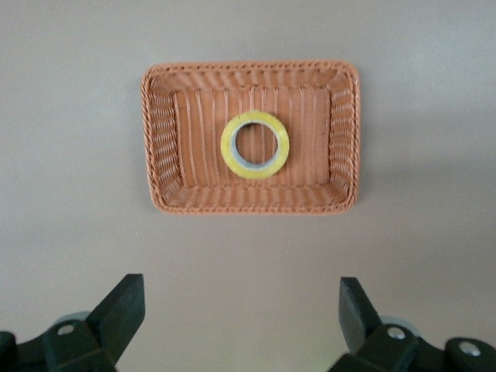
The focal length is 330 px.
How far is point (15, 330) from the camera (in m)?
0.672
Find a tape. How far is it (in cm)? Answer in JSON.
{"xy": [246, 170], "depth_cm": 56.0}
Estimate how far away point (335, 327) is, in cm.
64.6
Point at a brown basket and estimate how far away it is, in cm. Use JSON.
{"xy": [190, 99], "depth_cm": 58.3}
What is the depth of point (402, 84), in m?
0.565
